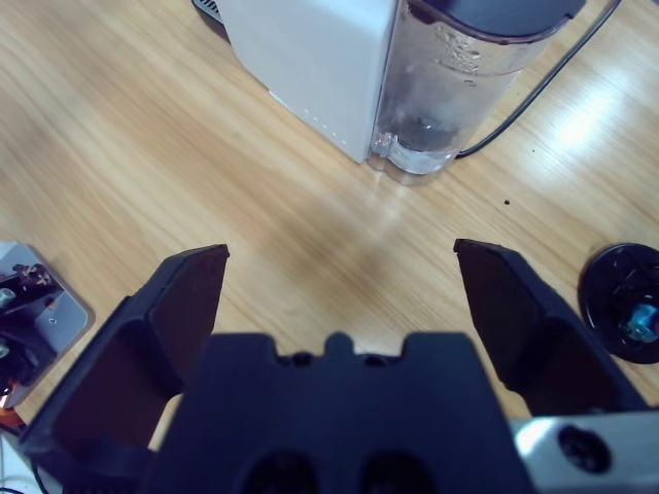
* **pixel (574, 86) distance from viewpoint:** 321 millimeters.
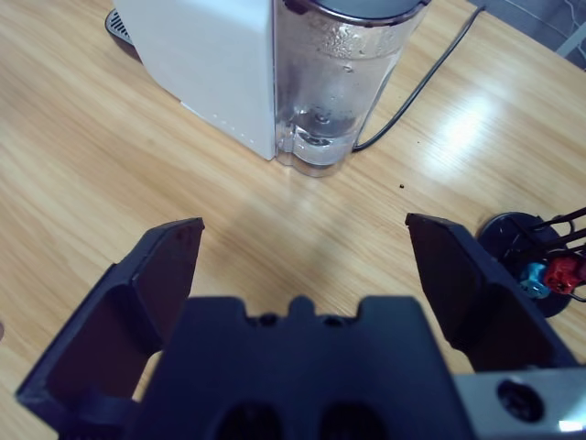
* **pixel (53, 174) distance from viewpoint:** 268 millimeters.
